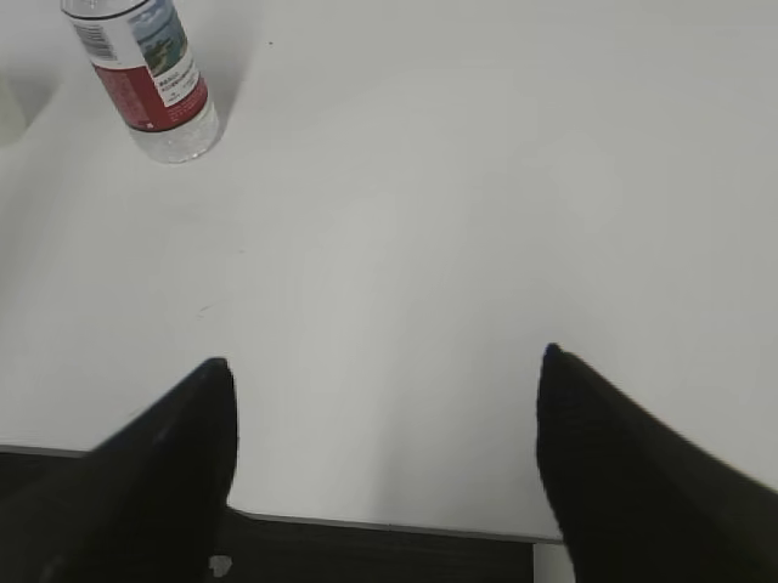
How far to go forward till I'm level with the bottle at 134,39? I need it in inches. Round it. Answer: About 12 inches
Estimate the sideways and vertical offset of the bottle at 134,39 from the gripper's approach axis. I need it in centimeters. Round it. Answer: Left by 15 centimeters and up by 5 centimeters
